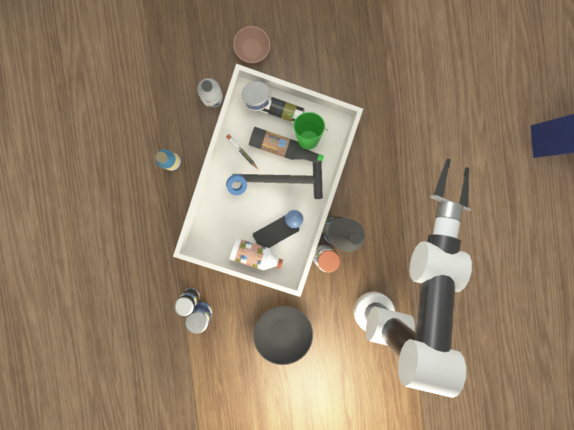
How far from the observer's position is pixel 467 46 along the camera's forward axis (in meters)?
2.001

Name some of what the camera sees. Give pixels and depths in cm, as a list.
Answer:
- can (283, 110): 126.8 cm
- hammer (293, 179): 123.2 cm
- bottle (254, 255): 126.0 cm

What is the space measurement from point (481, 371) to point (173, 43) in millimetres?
2006

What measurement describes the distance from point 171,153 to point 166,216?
2.642 feet

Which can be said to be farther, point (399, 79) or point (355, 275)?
point (399, 79)

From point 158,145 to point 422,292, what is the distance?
141.3cm

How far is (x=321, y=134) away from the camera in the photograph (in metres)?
1.194

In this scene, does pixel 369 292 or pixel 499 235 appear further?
pixel 499 235

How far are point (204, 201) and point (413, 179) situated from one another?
1.117 metres

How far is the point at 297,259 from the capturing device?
1343mm

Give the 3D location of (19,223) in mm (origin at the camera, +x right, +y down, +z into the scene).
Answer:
(-1213, 37, 1904)

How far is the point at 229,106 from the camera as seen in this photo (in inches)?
50.30

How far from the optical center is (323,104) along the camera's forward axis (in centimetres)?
131.6

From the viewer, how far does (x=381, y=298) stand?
1.333 m

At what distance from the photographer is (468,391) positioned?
207.5 centimetres

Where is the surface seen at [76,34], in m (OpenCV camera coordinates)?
(-0.947, -0.811, 1.885)

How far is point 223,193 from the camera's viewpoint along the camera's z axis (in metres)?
1.319
